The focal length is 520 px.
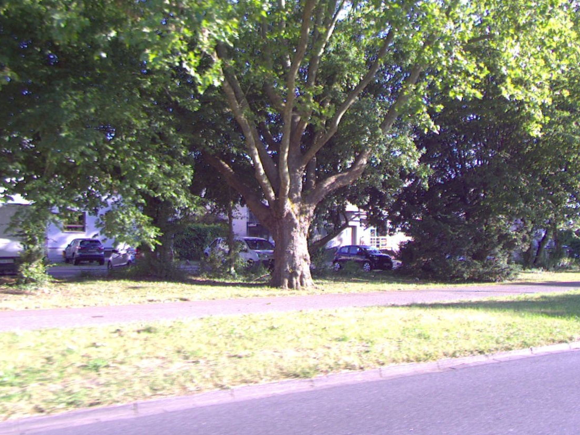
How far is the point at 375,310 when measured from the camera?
9555 millimetres

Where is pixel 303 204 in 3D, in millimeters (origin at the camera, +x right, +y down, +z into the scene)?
(453, -400, 17721)

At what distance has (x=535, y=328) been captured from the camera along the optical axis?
27.9 feet

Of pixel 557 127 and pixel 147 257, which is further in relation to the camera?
pixel 557 127

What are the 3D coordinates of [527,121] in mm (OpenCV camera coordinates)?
(8639, -3353, 19290)

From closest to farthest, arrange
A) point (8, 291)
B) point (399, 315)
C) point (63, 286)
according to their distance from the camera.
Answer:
point (399, 315) → point (8, 291) → point (63, 286)

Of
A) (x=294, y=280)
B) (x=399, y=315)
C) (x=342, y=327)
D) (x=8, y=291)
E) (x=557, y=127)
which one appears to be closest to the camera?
(x=342, y=327)

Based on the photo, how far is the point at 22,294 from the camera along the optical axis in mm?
12393

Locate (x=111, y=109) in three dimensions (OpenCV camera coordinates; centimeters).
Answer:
(-366, -212, 1050)

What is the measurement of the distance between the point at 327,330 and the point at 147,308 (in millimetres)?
4221

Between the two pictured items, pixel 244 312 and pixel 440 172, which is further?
pixel 440 172

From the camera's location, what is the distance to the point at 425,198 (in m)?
25.0

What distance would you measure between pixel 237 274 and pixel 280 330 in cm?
1149

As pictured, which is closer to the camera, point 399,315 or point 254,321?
point 254,321

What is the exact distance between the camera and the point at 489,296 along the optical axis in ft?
41.5

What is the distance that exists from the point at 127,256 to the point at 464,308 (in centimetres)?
1332

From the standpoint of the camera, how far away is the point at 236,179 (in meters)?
18.7

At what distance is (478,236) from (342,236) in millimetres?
26500

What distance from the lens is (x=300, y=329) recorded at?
754cm

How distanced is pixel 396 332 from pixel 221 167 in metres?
12.5

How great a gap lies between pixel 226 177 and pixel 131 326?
465 inches

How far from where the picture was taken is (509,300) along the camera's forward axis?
11.6m

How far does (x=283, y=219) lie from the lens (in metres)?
17.4
